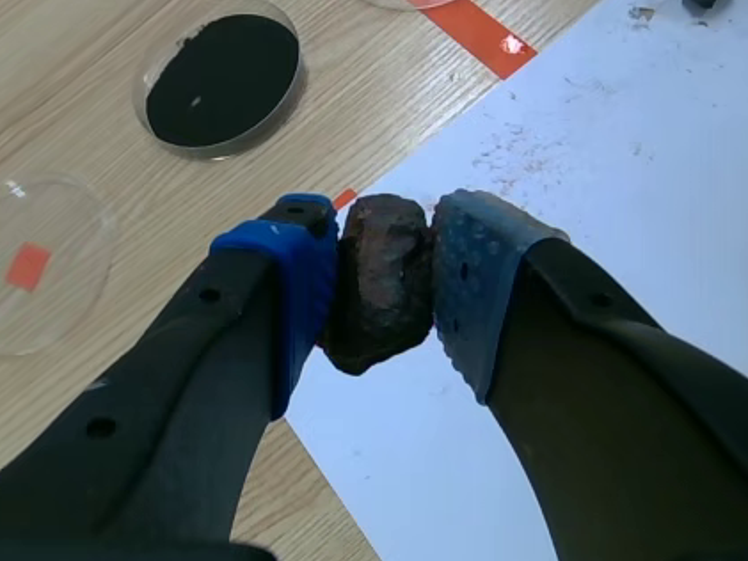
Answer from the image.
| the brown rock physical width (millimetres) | 20 |
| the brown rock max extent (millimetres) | 37 |
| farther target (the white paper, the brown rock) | white paper |
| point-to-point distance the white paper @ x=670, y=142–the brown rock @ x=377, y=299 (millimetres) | 190 |
